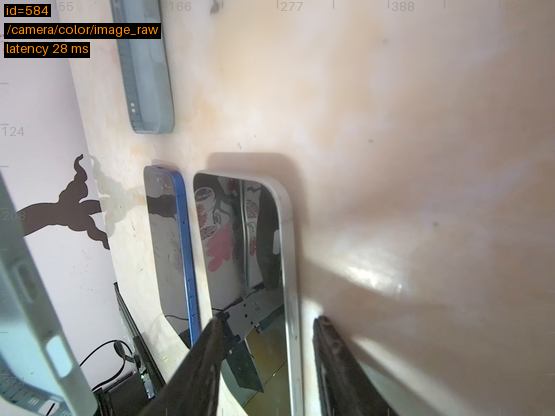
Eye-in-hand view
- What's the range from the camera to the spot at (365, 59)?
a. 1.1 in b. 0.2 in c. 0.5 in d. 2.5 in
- d.
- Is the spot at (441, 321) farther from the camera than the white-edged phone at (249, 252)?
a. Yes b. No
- b.
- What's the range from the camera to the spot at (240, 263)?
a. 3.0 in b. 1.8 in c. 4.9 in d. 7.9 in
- c.
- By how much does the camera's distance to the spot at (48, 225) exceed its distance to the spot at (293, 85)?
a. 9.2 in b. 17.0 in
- b.
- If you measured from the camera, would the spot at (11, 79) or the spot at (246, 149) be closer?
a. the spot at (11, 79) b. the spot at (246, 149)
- b.
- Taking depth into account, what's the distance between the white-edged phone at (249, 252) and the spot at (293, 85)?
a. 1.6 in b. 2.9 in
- b.
